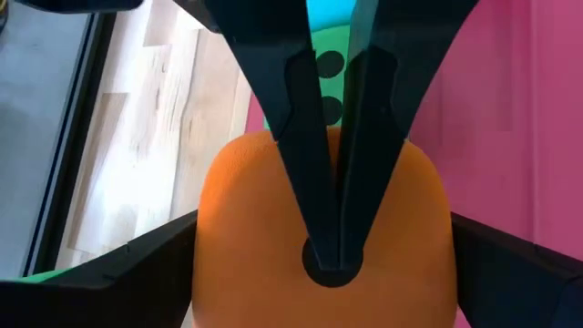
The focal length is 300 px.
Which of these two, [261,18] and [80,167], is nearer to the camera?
[261,18]

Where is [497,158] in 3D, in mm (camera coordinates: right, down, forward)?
(137, -6, 196)

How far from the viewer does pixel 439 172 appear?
206 millimetres

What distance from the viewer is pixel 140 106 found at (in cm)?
31.1

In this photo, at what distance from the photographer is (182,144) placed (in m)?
0.283

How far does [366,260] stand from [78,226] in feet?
1.096

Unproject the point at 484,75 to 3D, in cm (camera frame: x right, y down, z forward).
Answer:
(13.6, -6.5, 20.9)

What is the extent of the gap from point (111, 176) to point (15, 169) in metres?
1.886

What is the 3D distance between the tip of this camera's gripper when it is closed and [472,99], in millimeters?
167

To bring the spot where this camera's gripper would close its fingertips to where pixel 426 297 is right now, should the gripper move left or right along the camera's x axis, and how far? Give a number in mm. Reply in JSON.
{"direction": "right", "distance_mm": 26}

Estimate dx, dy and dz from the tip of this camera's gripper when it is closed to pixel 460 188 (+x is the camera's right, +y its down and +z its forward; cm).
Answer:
(10.3, -0.4, 9.0)

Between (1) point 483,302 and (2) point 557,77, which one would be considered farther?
(2) point 557,77

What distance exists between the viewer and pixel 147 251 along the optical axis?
70 mm

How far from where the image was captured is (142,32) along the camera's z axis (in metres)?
0.333

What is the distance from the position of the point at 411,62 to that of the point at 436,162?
0.172 m

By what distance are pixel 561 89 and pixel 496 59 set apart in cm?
4.4

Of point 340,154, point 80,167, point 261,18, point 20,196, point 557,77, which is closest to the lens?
point 261,18

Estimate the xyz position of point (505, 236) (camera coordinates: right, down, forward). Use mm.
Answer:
(59, 19, 81)

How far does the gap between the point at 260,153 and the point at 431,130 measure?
0.175 m

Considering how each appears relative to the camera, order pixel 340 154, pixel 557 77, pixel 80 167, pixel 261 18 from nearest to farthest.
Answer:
1. pixel 261 18
2. pixel 340 154
3. pixel 557 77
4. pixel 80 167

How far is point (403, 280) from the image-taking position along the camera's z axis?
7.9 centimetres

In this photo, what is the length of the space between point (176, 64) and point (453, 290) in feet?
1.029

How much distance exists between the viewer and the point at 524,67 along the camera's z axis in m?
0.202

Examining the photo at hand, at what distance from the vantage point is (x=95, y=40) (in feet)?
1.098

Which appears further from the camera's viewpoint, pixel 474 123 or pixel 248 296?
pixel 474 123

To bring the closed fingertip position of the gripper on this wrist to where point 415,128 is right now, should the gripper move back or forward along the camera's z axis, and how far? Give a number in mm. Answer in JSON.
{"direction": "forward", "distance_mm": 107}

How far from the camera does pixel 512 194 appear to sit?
0.620 ft
